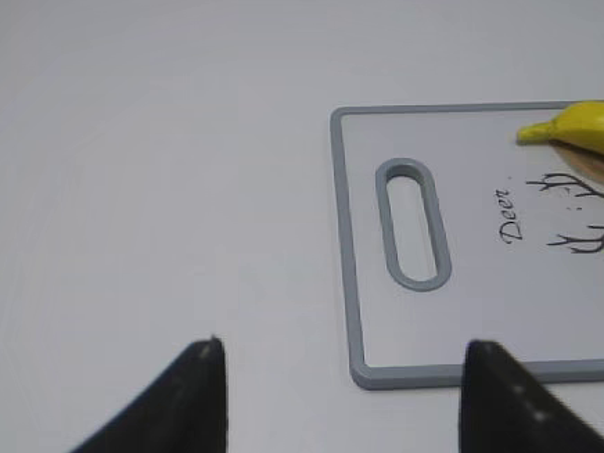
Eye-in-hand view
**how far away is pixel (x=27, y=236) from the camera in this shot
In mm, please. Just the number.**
458

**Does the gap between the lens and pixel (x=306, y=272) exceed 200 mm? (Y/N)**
Y.

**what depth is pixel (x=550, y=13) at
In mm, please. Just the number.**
607

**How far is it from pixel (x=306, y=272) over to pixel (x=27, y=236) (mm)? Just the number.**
187

